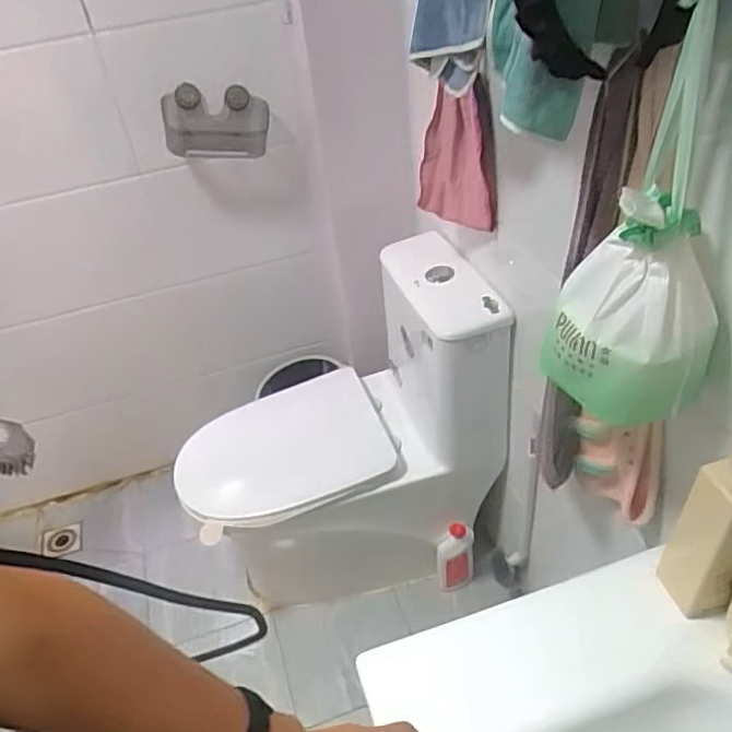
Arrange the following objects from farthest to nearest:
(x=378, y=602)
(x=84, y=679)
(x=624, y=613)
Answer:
(x=378, y=602) → (x=624, y=613) → (x=84, y=679)

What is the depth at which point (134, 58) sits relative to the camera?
49.42 inches

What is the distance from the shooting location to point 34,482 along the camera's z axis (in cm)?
186.0

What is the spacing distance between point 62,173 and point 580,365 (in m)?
1.188

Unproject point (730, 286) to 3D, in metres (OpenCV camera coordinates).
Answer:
(0.359, -0.078, 0.655)

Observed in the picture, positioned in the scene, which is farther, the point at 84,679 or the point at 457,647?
the point at 457,647

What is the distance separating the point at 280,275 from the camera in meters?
1.703

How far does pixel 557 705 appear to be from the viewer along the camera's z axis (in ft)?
2.261

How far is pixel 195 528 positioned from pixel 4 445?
2.258 ft

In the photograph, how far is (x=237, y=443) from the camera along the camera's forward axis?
5.077 feet

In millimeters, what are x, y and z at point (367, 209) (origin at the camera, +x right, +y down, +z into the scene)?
(4, -362, 1536)

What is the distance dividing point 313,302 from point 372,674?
113.7cm

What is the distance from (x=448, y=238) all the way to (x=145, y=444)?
114.6cm

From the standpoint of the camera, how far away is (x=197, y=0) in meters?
1.118

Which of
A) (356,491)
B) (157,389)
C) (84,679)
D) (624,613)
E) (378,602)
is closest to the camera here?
(84,679)

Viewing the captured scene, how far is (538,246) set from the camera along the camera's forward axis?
1.181 meters

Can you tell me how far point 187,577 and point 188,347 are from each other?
60.2 centimetres

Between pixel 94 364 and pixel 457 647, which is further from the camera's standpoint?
pixel 94 364

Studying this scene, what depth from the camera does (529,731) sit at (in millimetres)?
683

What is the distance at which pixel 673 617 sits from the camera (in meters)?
0.696

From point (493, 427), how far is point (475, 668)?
2.576 ft

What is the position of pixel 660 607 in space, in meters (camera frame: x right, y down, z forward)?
(0.311, 0.256, 0.703)

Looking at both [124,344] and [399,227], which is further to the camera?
[124,344]
